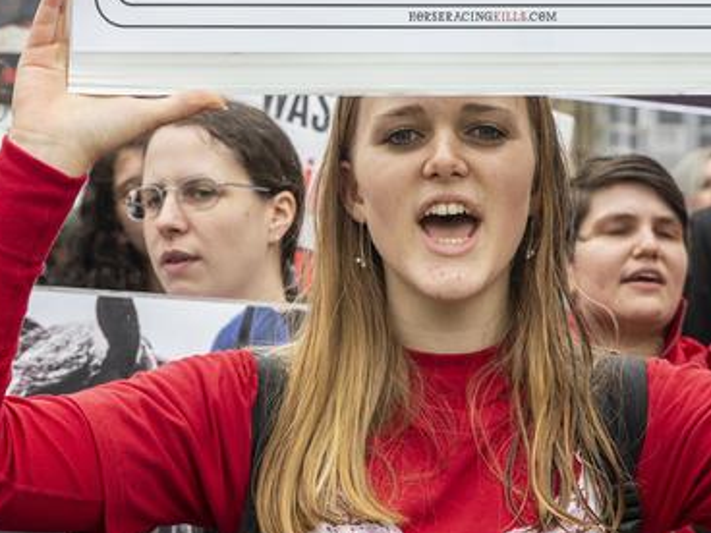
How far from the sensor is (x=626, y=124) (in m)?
26.4

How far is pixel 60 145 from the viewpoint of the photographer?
248cm

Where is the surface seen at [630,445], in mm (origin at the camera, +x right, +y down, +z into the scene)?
(387, 251, 2677)

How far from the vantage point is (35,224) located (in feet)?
8.01

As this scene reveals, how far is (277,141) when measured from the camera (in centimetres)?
429

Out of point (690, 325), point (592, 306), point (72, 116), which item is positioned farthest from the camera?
point (690, 325)

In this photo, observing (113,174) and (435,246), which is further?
(113,174)

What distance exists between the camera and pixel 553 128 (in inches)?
115

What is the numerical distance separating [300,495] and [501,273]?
489mm

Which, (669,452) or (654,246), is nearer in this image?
(669,452)

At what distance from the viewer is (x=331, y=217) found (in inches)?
115

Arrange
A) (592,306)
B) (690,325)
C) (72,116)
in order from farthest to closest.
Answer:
(690,325), (592,306), (72,116)

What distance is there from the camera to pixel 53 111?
2497 mm

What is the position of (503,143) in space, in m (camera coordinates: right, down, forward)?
(0.21, -0.18, 2.76)

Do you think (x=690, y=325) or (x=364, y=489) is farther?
(x=690, y=325)

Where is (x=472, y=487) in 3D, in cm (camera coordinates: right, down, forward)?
(16, 30, 263)

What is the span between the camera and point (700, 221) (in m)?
5.39

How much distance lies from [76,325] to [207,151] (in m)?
0.58

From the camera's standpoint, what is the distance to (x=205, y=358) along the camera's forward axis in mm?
2730

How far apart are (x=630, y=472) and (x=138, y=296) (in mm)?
1419

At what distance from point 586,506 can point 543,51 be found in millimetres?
625

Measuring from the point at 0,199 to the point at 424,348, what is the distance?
2.30 feet

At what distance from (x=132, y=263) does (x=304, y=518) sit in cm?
224
